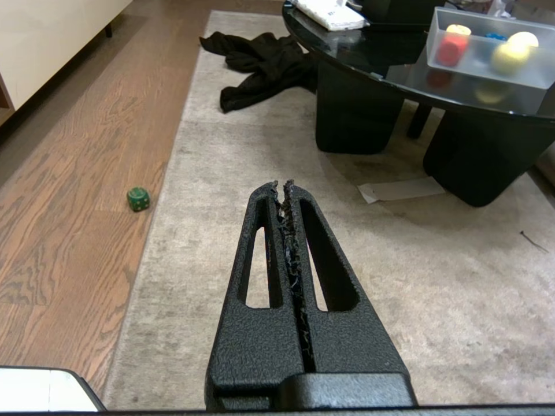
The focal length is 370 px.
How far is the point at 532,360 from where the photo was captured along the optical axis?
827mm

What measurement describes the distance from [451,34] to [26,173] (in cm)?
111.9

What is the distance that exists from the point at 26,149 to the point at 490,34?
1.274 meters

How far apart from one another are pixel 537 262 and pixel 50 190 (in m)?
1.304

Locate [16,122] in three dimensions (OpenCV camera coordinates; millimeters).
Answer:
(-877, -287, 1201)

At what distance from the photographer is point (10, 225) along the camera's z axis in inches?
35.26

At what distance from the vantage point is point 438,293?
914mm

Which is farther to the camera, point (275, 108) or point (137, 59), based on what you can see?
point (137, 59)

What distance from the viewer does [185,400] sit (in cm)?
66.8

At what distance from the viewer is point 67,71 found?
1.499 meters

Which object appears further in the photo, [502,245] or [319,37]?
[502,245]

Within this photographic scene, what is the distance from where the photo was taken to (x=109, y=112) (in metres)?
1.308

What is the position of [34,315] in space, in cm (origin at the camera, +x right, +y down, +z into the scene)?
(-50.4, 22.2, 74.3)

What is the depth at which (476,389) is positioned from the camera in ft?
2.497

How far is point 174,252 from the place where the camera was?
2.952 ft

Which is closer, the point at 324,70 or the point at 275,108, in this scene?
the point at 324,70

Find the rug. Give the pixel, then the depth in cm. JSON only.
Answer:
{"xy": [394, 300], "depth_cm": 88.5}

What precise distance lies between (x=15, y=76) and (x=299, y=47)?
1.134 metres
